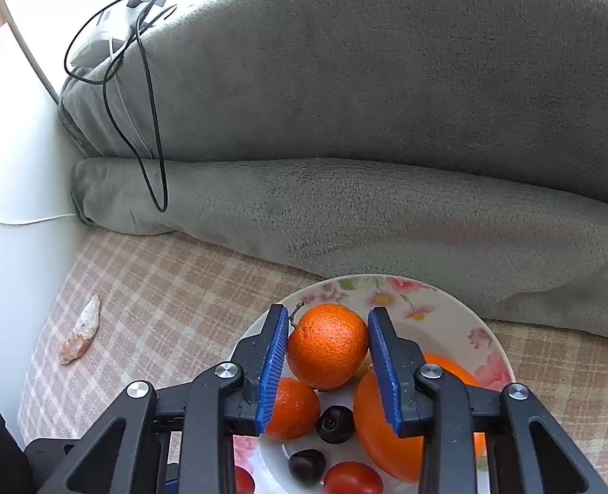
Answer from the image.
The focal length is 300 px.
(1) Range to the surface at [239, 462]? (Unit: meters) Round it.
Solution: 0.14 m
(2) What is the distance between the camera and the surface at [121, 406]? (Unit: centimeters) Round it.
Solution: 6 cm
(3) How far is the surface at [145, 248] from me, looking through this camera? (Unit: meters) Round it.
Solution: 0.32 m
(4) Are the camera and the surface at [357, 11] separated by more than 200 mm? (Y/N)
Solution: N
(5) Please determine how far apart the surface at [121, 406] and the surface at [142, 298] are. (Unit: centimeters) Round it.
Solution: 25 cm
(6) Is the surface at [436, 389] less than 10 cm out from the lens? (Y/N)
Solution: Y
